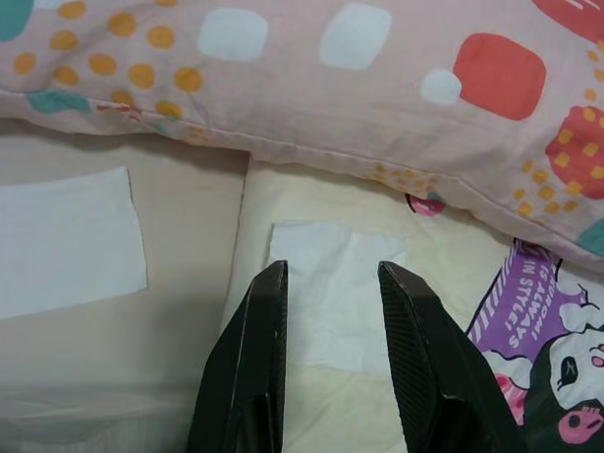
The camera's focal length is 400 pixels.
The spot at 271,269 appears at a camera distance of 106 mm.
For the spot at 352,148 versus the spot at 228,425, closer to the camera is the spot at 228,425.
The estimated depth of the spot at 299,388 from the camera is 269 mm.
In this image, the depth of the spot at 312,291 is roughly 281 mm.
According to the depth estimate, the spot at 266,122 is 253 mm from the camera.
